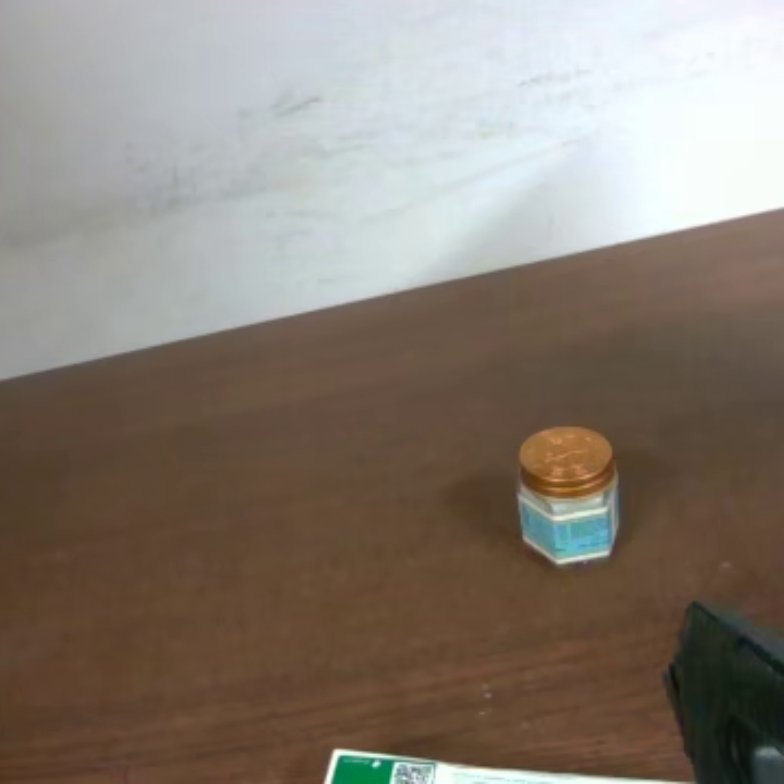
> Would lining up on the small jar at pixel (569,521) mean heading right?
yes
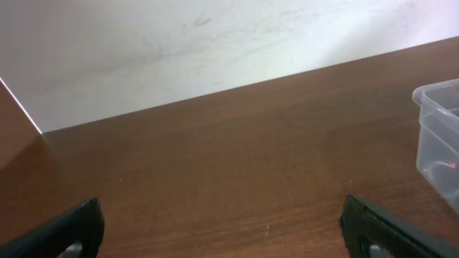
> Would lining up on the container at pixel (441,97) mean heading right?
yes
